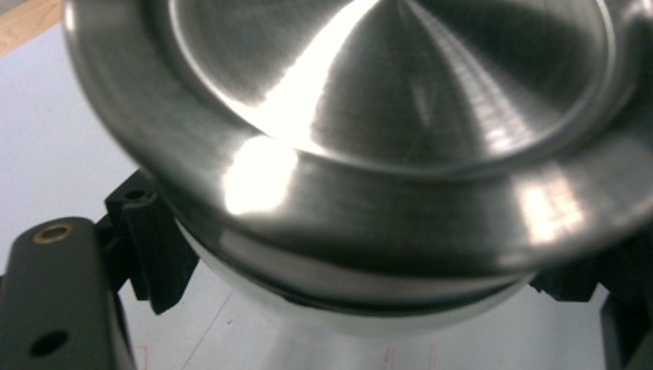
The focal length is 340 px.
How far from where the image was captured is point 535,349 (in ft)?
0.592

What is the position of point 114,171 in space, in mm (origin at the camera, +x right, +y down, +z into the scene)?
(-150, -9, 234)

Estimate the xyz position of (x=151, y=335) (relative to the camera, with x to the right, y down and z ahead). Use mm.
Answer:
(-95, 81, 179)

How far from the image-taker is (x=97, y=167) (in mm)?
236

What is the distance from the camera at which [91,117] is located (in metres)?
0.261

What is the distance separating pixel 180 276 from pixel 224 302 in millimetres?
113

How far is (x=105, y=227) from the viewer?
7.6 cm

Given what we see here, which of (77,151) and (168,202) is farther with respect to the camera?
(77,151)

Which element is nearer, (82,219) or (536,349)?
(82,219)

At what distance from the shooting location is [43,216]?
21.5cm

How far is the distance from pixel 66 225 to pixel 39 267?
0.042ft

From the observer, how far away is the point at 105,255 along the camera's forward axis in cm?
6.9

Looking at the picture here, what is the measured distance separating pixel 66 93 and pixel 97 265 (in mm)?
288

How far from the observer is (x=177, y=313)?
18.5 cm

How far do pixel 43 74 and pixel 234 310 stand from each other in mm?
272

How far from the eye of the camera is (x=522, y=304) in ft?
0.633

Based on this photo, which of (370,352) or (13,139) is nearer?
(370,352)

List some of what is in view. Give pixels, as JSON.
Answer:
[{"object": "lid", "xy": [385, 116]}]
